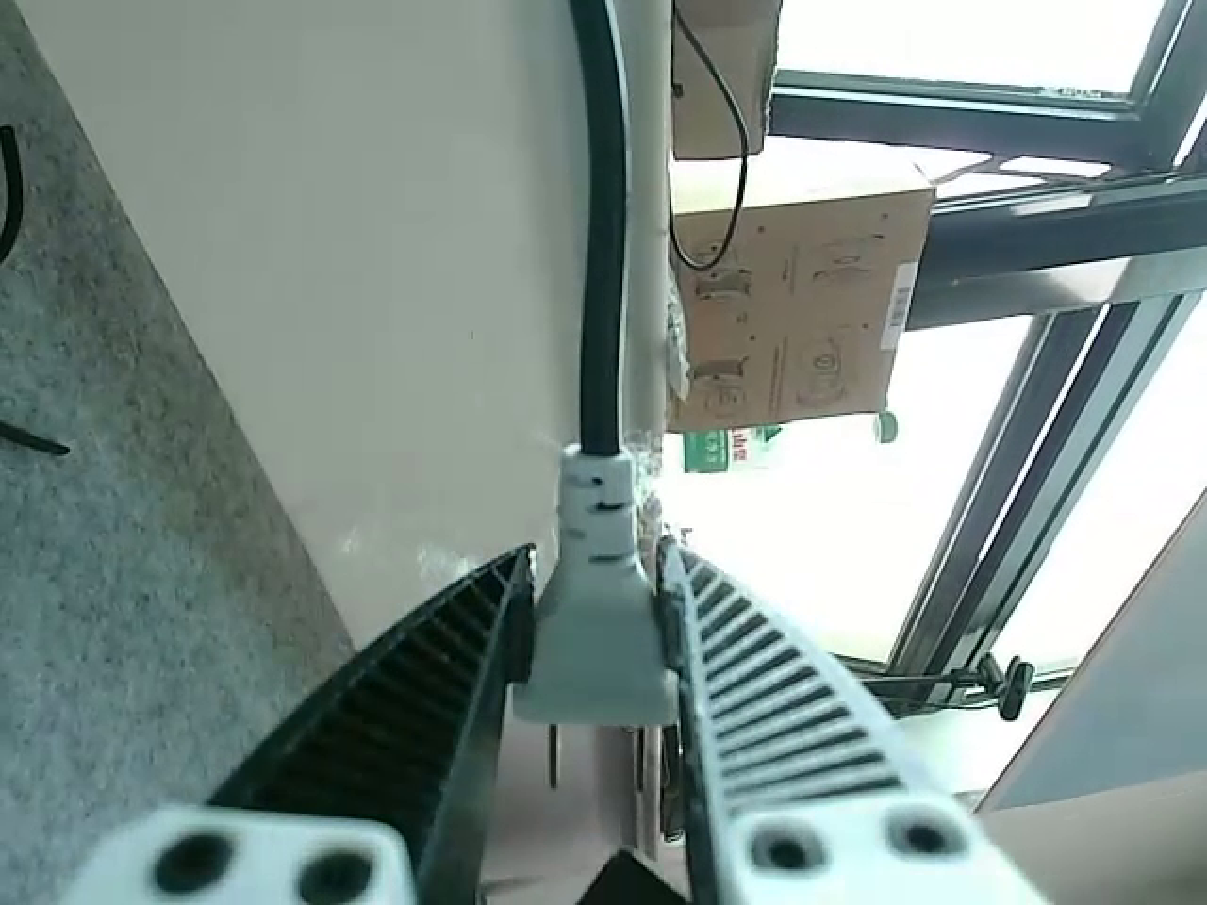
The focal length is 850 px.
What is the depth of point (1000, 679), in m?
0.913
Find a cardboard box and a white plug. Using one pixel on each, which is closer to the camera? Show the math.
Cardboard box: at (798, 319), depth ≈ 49.9 cm
White plug: at (600, 674), depth ≈ 12.4 cm
Compare the depths: 12.4 < 49.9
Closer: white plug
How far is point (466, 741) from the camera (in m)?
0.092
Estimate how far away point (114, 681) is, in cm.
35.0
